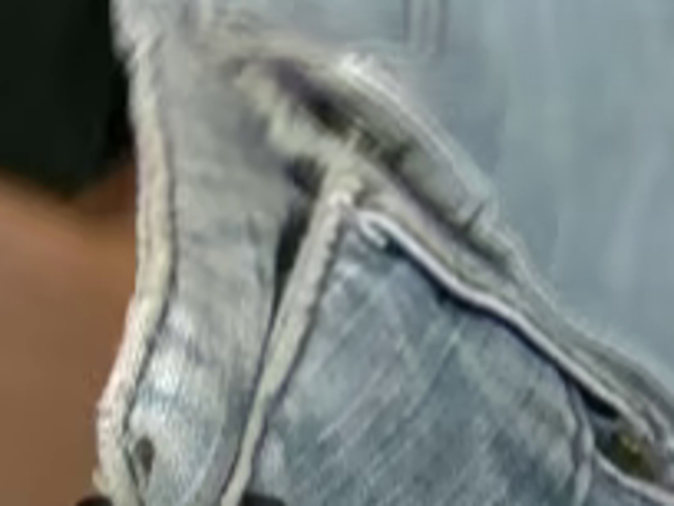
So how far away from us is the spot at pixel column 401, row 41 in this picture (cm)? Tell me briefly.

That's 31.5cm.

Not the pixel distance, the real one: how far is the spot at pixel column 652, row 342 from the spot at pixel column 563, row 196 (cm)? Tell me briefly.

Estimated: 4.9cm.

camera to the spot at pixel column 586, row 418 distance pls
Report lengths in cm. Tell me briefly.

About 30.9cm.

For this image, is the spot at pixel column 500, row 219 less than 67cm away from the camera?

Yes.

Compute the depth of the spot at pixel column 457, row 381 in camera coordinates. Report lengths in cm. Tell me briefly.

Maybe 29.5cm.

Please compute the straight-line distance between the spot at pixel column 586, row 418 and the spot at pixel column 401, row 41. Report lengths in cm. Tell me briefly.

They're about 11.7cm apart.

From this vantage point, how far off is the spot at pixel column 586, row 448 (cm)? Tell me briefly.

The depth is 30.6cm.

